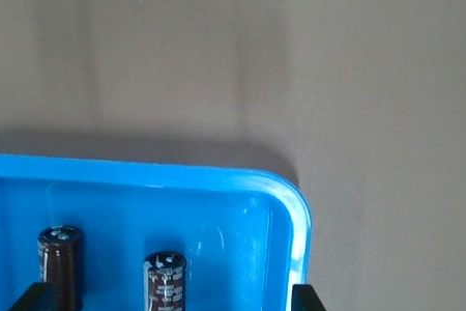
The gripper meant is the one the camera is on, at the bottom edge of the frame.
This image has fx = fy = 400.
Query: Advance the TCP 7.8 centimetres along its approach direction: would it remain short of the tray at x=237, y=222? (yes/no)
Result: Yes
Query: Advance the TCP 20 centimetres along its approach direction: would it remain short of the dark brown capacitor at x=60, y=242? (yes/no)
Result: No
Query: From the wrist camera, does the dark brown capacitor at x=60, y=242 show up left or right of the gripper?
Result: left
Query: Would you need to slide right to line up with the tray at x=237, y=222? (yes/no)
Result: Yes
